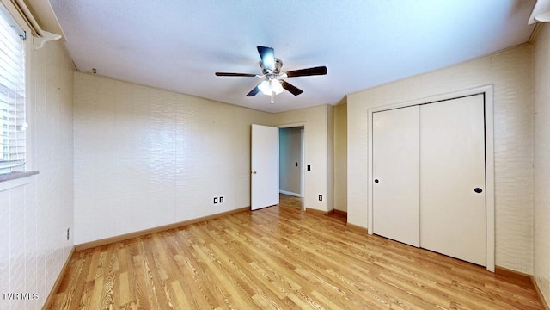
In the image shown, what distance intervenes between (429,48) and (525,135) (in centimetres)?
122

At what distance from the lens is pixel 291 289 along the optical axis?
1724 millimetres

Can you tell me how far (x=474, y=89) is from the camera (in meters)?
2.05

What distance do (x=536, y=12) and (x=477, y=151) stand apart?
131 centimetres

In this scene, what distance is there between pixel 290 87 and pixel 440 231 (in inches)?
98.9

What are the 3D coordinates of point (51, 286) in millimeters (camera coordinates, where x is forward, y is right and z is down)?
(1613, -1908, 1117)

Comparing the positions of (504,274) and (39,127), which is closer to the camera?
(39,127)

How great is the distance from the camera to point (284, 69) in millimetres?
2268

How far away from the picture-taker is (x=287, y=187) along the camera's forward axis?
237 inches

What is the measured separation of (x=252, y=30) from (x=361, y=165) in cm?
247

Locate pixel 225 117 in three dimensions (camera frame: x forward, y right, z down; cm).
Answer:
(385, -101, -76)

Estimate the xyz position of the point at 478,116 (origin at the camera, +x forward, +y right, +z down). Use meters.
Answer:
(2.06, 2.21, -0.42)

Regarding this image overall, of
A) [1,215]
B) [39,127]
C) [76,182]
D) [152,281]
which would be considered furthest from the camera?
[76,182]

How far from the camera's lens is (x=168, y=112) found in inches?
122

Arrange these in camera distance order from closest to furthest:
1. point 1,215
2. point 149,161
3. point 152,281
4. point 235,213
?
point 1,215
point 152,281
point 149,161
point 235,213

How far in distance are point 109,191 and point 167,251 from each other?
1.16 meters

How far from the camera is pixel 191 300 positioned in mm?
1604

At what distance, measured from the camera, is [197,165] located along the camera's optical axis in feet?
11.4

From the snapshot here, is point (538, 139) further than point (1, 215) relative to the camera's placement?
Yes

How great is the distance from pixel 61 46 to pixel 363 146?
149 inches

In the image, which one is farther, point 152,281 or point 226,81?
point 226,81

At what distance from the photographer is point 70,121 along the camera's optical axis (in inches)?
89.4

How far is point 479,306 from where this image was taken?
5.07 ft
